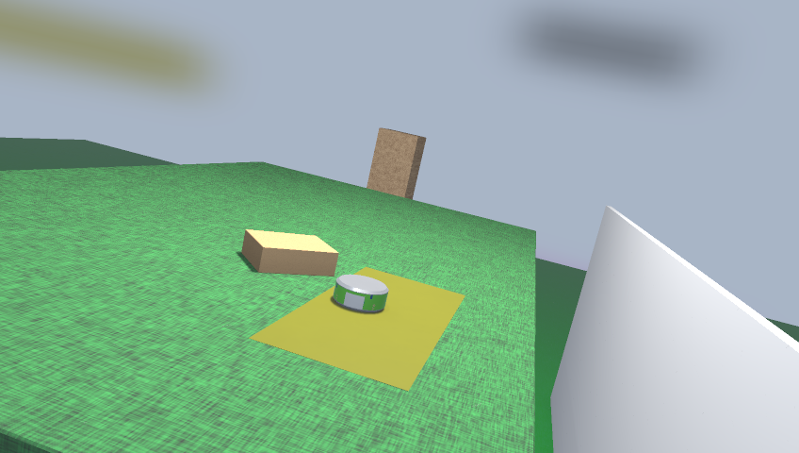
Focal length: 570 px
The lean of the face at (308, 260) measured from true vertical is 0 deg.
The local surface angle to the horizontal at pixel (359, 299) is 90 deg.
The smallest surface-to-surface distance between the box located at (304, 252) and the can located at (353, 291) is 86mm.
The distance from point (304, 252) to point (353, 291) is 160mm.
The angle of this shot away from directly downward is 80 deg.
